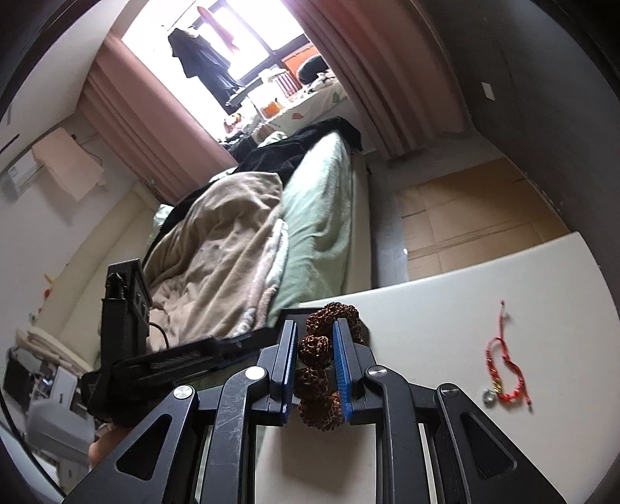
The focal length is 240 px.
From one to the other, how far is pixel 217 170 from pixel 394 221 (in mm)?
1412

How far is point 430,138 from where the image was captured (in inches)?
48.09

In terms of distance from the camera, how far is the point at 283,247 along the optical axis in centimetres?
53.3

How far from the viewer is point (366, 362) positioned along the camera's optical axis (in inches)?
3.42

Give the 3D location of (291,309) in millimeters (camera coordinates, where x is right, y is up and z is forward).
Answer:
(-27, -55, 301)

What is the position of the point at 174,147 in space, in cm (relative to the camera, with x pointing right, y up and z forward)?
(-112.8, 97.3, 152.5)

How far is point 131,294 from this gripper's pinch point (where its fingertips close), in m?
0.145

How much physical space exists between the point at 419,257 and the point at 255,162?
0.851m

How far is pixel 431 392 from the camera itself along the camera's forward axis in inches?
2.76

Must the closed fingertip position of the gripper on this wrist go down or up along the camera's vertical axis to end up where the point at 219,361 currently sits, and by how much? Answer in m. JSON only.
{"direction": "down", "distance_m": 0.024}

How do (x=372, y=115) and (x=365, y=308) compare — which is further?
(x=372, y=115)

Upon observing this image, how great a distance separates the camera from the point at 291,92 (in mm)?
1817

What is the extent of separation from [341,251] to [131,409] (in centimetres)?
57.4

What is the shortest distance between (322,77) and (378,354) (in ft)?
5.249

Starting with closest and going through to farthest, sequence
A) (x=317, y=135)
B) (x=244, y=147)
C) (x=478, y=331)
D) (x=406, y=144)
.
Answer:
(x=478, y=331) < (x=317, y=135) < (x=406, y=144) < (x=244, y=147)

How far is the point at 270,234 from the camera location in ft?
1.845

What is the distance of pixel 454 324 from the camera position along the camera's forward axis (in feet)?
0.720

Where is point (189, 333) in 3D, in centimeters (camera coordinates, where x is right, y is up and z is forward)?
(-23.7, -12.8, 40.1)

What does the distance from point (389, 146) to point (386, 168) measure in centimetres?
15.6

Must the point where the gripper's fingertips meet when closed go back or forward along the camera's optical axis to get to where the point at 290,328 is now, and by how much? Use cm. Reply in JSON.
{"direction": "back", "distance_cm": 2.0}

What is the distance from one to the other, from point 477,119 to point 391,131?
58.1 centimetres

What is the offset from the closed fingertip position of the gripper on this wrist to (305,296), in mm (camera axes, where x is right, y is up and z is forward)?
(-15, -18, 306)

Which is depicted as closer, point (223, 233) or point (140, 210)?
point (223, 233)

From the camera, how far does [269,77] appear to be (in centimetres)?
148.7

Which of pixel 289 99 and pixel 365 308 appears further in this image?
pixel 289 99

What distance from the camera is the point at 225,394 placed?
66 mm

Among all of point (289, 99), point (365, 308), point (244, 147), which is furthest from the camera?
point (289, 99)
